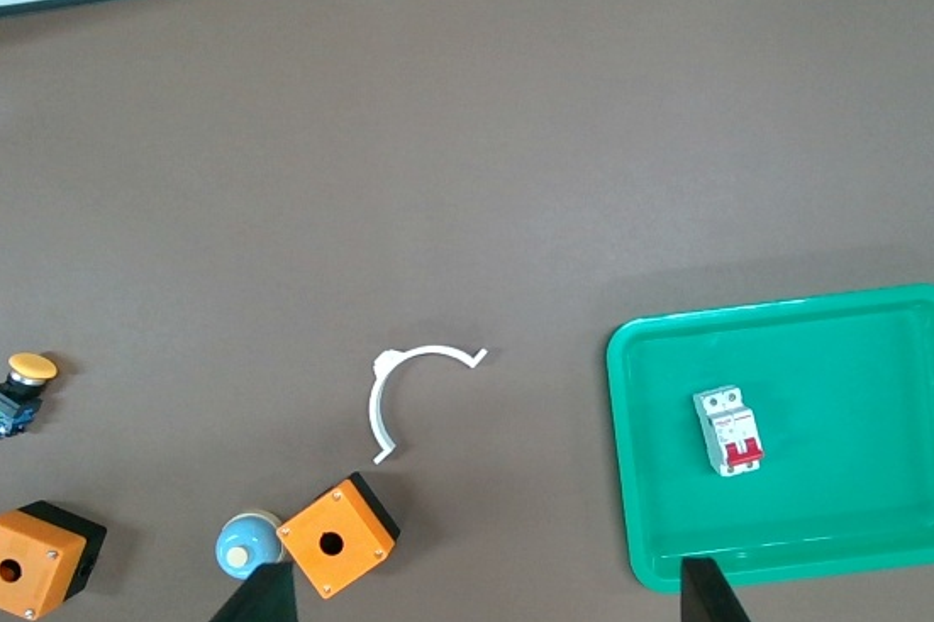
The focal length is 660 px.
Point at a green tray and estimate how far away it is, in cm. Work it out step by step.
Position in the image: (853, 380)
Opposite edges: (779, 302), (812, 575)
Apparent span = √((812 - 779)² + (575 - 302)²) = 275 px
True span ≈ 26.3 cm
Distance = focal length · true span / apparent span = 660 · 26.3 / 275 = 63.1 cm
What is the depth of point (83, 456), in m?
0.658
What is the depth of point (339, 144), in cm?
63.9
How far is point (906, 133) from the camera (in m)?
0.626
